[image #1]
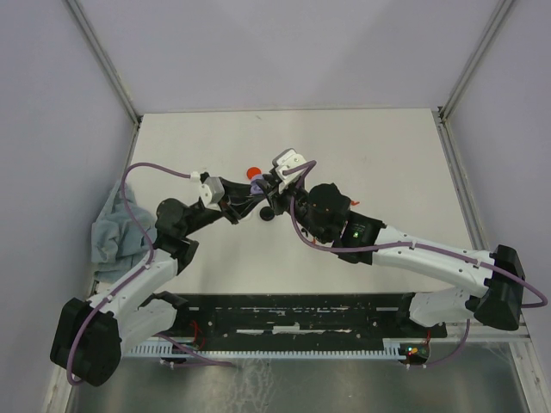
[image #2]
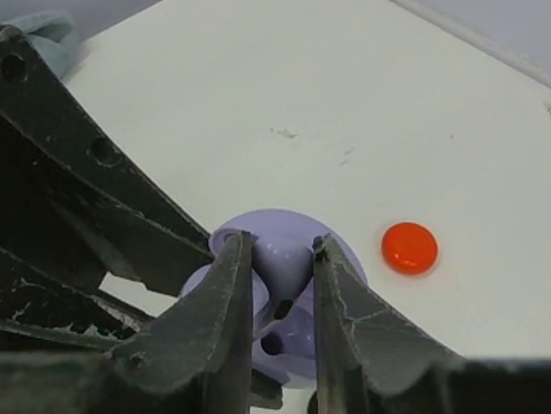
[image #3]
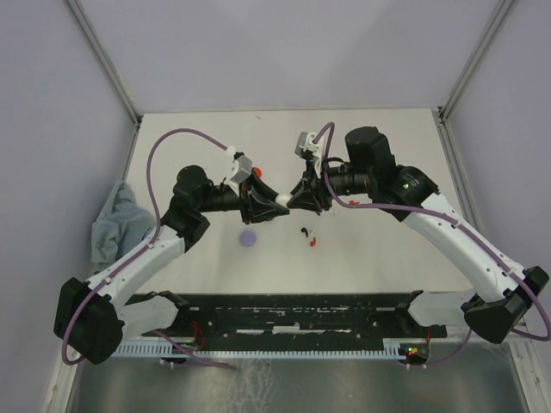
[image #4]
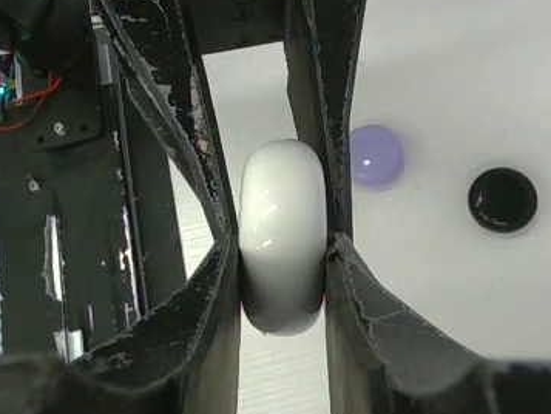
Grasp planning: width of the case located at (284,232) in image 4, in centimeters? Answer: 1.9 cm
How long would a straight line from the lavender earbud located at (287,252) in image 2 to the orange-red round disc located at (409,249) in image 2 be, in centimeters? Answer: 37.8 cm or so.
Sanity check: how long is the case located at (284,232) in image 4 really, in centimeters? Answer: Somewhere around 4.4 cm.
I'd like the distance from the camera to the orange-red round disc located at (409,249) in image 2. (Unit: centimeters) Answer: 51.8 cm from the camera.
